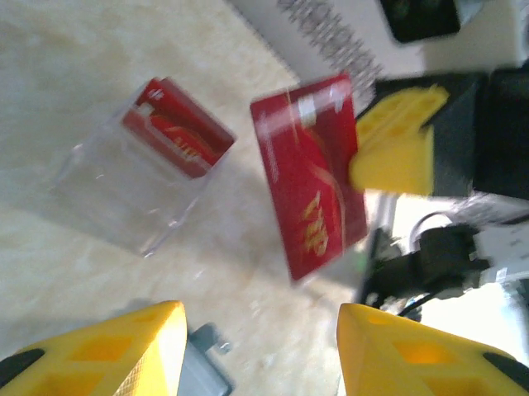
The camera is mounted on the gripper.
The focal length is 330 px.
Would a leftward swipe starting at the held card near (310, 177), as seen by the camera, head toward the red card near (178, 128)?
yes
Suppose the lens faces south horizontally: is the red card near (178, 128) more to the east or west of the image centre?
east
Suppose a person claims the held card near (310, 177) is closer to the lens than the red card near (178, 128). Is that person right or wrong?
right
